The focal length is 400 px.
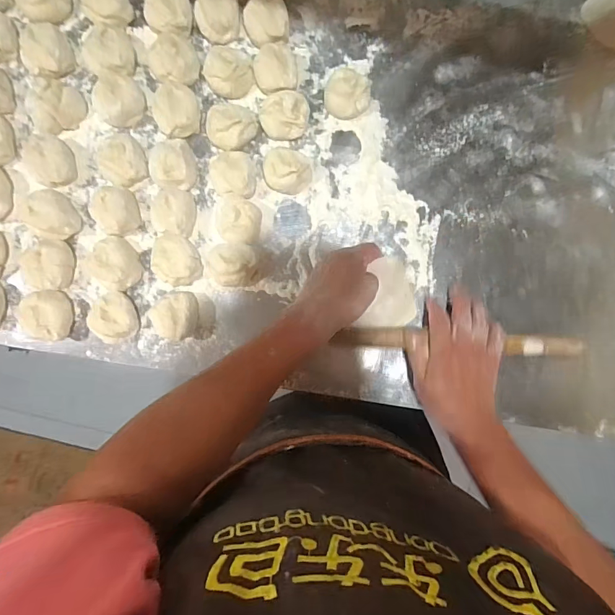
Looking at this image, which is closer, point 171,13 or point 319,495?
point 319,495

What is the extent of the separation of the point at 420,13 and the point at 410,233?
0.26 meters

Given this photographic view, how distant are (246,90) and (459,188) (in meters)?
0.28

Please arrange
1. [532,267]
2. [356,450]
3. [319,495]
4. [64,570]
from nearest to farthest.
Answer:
[64,570] → [319,495] → [356,450] → [532,267]

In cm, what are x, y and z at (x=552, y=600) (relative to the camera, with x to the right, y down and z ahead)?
(13.3, 15.9, 21.2)

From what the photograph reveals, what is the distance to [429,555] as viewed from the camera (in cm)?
23.0

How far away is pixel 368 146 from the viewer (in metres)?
0.47

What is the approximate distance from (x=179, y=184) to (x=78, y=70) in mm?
172

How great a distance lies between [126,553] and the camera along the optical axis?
8.44 inches

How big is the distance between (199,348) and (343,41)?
39.7 cm

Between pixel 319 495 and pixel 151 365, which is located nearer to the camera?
pixel 319 495

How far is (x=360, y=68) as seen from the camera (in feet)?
1.53

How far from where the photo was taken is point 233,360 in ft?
1.13

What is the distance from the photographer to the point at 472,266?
484mm

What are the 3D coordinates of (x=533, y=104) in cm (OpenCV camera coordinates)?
(27.8, -24.9, 47.6)

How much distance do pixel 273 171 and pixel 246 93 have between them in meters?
0.10

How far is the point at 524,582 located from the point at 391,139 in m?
0.44

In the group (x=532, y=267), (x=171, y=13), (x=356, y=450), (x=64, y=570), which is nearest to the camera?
(x=64, y=570)

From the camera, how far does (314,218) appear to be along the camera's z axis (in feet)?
1.57

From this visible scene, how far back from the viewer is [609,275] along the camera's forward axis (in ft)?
1.59

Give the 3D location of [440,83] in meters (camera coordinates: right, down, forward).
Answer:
(0.161, -0.271, 0.475)

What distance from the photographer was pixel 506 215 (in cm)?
48.3
